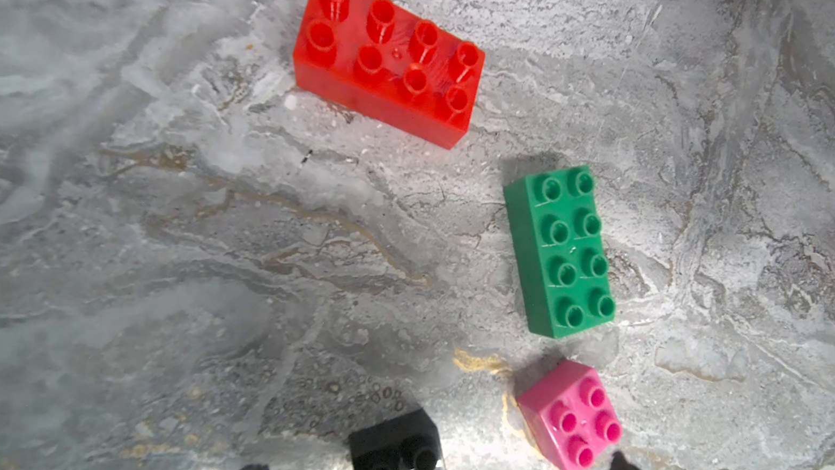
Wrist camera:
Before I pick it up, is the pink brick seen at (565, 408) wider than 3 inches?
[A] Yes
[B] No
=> B
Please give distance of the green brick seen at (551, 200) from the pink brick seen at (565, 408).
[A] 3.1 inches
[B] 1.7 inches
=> A
